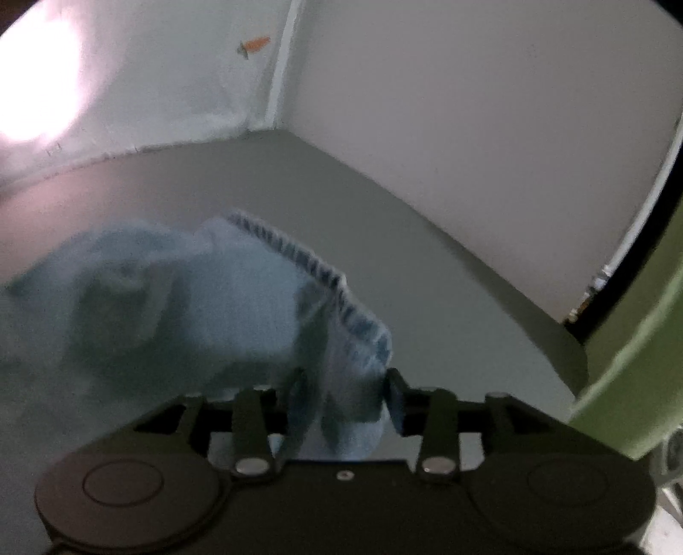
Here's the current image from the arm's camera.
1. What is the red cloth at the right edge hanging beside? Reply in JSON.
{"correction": "The cloth-like item at the right edge is green, not red.", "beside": "a pale panel with a dark edge"}
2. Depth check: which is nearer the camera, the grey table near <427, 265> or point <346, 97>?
Should be the grey table near <427, 265>.
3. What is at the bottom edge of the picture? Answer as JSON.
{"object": "black robot gripper"}
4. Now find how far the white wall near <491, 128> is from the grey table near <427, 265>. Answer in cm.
Around 19.8 cm, point to point.
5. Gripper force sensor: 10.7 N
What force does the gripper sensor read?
The gripper force sensor reads 10.7 N.
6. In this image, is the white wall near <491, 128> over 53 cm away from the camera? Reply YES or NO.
NO
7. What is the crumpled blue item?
It is a piece of denim fabric, probably a garment, with a thick stitched hem.
